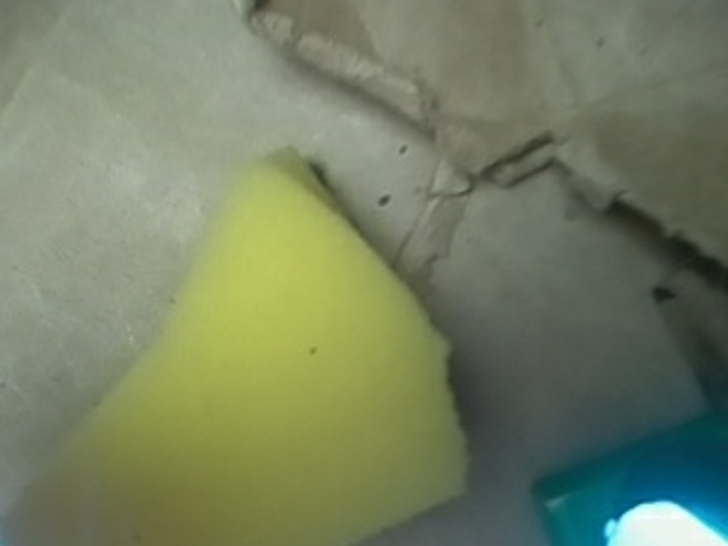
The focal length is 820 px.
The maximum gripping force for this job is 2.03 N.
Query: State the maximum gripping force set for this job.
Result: The maximum gripping force is 2.03 N.
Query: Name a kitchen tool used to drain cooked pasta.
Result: A colander
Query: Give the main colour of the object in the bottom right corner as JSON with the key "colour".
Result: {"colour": "teal-green"}
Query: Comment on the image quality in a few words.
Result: Soft and blurry, with dim lighting
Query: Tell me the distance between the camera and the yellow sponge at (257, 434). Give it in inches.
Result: approx. 3.5 in
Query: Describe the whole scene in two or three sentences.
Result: A piece of yellow, sponge-like material lies on a worn, greyish-beige surface. The surface has torn or cracked edges running across the upper right. A teal-green object with a bright glare is partly visible in the bottom right corner.
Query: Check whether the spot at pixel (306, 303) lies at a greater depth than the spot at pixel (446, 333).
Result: nope
